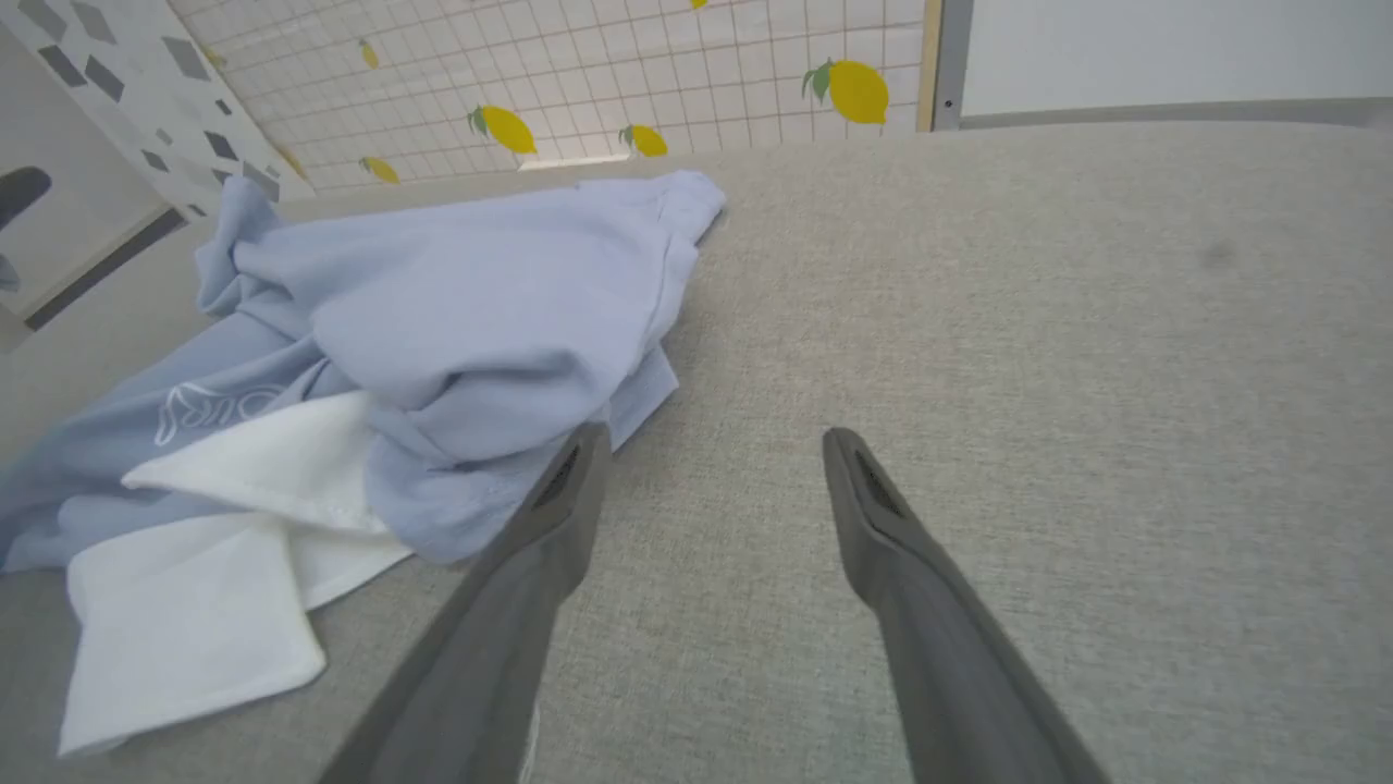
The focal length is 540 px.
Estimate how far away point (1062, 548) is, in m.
0.148
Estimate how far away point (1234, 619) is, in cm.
12.9
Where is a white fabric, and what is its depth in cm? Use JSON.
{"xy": [196, 591], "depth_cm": 18.0}
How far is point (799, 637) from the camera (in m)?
0.146
